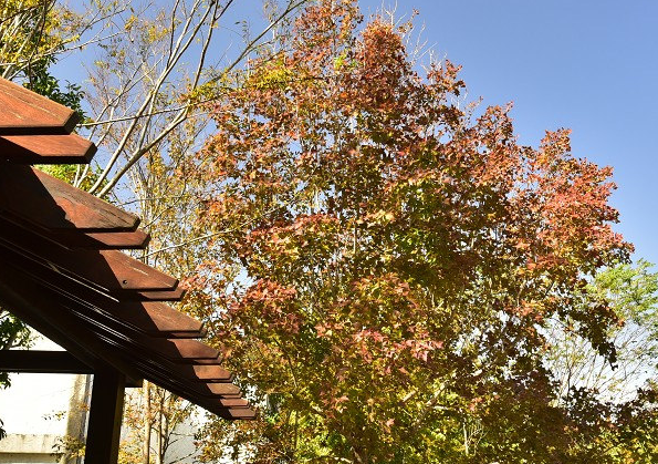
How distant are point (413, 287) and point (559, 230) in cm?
238

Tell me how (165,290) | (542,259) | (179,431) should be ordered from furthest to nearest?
1. (179,431)
2. (542,259)
3. (165,290)

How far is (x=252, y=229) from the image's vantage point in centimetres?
1145

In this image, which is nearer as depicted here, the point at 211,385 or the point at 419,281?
the point at 211,385

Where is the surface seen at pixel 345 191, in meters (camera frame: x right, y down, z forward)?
(0.26, -0.63, 11.30)

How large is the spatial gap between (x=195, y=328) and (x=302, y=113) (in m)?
7.92

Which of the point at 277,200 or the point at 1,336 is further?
the point at 1,336

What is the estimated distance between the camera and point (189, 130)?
13.3m

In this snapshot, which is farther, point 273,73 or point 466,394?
point 466,394

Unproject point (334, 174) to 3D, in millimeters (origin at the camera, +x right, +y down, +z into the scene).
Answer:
(90, -891, 11377)

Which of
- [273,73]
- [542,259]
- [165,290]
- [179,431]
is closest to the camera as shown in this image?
[165,290]

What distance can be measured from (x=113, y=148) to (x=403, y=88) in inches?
197

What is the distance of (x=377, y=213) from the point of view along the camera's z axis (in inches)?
414

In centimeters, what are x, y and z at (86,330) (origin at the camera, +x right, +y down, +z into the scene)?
(-176, 72, 534)

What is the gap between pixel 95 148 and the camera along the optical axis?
2.14m

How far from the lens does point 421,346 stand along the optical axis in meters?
9.58

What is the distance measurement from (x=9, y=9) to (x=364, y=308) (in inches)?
227

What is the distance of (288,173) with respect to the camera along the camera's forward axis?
11.8m

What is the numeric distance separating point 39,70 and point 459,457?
31.6ft

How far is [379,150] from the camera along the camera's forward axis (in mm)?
11348

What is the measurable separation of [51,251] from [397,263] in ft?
26.0

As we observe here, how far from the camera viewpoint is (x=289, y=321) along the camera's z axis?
10740 millimetres

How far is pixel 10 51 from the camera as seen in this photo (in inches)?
331
